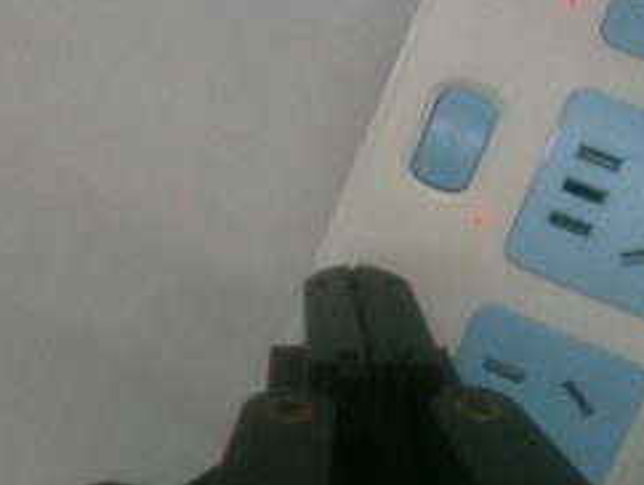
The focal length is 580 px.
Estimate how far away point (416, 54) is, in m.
0.107
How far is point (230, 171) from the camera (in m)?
0.141
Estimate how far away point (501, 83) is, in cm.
10.5
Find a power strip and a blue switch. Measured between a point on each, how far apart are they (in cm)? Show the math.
Power strip: at (608, 78), depth ≈ 10.3 cm
Blue switch: at (464, 121), depth ≈ 10.6 cm
Difference in the image plane ≈ 2.6 cm
Depth difference = 10.6 − 10.3 = 0.3 cm
Total distance = √(difference in the image plane² + depth difference²) = √(2.6² + 0.3²) = 2.6 cm
